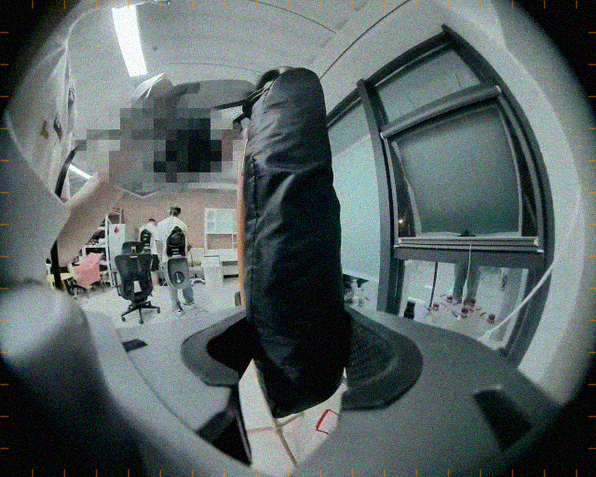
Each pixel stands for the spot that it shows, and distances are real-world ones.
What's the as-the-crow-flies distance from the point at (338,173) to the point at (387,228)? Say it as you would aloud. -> Eighty-six centimetres
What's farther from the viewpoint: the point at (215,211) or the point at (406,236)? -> The point at (215,211)
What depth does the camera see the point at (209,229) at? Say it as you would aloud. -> Three hundred fifty-five centimetres
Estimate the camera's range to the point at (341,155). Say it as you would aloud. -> One hundred thirty-four centimetres
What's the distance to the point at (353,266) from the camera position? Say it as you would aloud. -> One hundred twenty-six centimetres
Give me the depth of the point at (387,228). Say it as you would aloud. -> Eighty-three centimetres
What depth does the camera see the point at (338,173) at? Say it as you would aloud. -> One hundred forty centimetres
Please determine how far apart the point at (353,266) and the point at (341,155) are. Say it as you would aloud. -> One hundred fifteen centimetres
